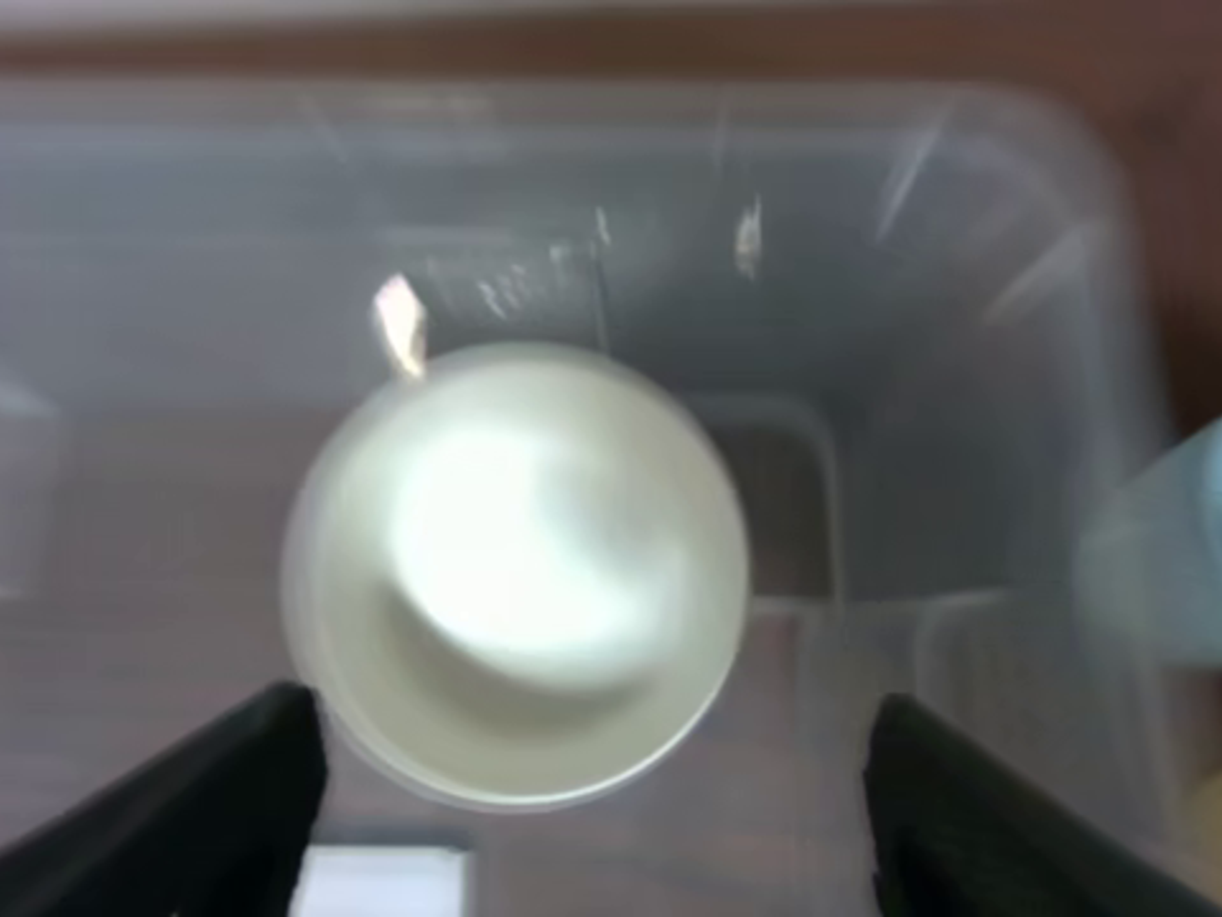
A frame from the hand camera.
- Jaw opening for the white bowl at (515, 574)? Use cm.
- 11.7 cm.
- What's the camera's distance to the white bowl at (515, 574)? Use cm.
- 22.9 cm.
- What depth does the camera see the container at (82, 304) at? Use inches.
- 9.1 in.
